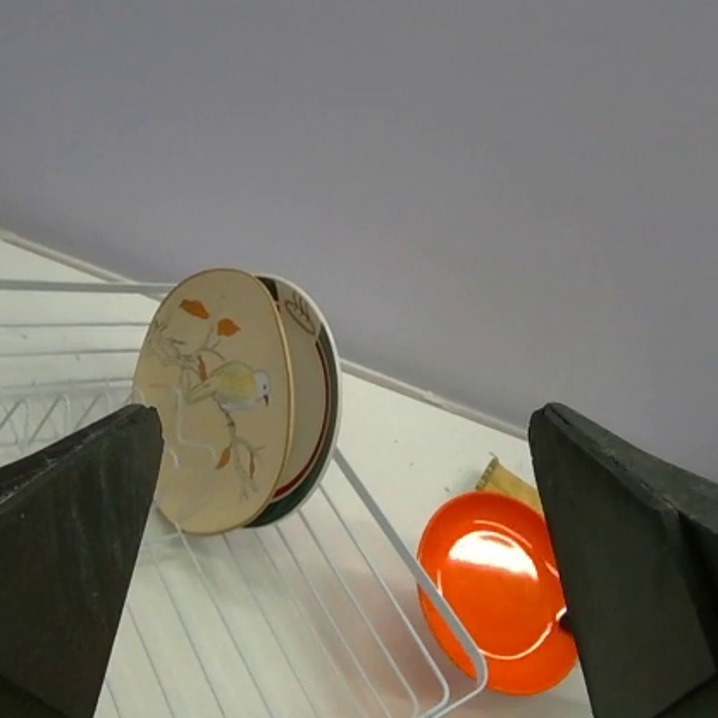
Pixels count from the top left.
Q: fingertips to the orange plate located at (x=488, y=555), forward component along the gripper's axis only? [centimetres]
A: roughly 13.2 cm
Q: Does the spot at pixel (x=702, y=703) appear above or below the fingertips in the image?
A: below
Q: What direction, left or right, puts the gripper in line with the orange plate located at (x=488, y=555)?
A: right
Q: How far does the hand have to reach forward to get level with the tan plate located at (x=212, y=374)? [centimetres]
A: roughly 22.6 cm
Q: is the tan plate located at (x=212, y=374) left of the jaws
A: yep
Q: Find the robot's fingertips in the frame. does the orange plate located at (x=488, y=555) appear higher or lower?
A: lower
